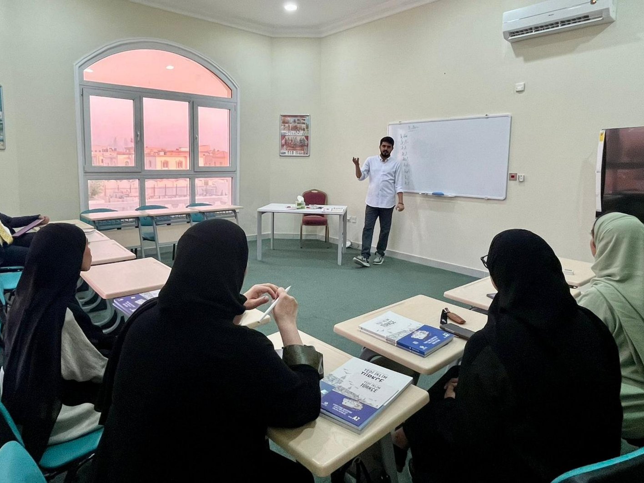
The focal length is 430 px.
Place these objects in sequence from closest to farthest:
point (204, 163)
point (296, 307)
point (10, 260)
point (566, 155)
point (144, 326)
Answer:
1. point (144, 326)
2. point (296, 307)
3. point (10, 260)
4. point (566, 155)
5. point (204, 163)

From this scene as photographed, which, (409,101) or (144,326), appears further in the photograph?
(409,101)

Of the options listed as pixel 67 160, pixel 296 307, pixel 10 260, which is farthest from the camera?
pixel 67 160

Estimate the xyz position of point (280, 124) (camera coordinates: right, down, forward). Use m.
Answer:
(-0.68, -1.91, 7.07)

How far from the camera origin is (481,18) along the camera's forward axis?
192 inches

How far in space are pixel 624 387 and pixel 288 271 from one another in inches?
161

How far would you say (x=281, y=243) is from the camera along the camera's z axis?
702cm

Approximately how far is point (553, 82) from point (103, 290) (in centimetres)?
443

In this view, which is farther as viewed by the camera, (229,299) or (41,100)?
(41,100)

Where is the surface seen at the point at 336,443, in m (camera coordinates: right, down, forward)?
(0.04, 0.50, 1.08)

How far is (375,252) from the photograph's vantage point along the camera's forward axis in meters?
6.16

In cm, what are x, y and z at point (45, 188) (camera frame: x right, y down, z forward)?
(-328, -62, 504)

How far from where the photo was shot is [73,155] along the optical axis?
5227 mm

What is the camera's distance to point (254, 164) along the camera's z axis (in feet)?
22.9

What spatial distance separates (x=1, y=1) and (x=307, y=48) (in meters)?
4.02

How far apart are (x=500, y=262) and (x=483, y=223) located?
4.00 m

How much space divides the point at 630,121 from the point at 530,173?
3.14 ft

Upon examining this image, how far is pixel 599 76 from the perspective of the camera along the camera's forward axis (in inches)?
160

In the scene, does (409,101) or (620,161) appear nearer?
(620,161)

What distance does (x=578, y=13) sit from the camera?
3980 mm

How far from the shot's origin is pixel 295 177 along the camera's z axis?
722 centimetres

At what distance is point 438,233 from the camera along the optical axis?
5.58m

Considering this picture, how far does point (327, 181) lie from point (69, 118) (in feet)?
12.3
